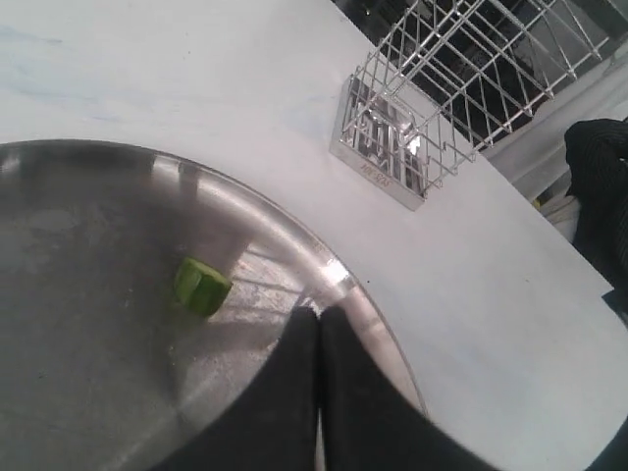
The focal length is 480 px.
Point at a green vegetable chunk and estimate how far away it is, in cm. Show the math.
Location: (202, 286)
Edges: (175, 275), (223, 301)
Size in the image = √((223 − 175)² + (301 − 275)²) = 55 px
Actual size ≈ 2.5 cm
Distance from the camera = focal length × actual size / size in the image = 480 × 2.5 / 55 = 21.8 cm
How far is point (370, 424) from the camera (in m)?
0.07
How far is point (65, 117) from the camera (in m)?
0.26
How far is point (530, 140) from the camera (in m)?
2.09
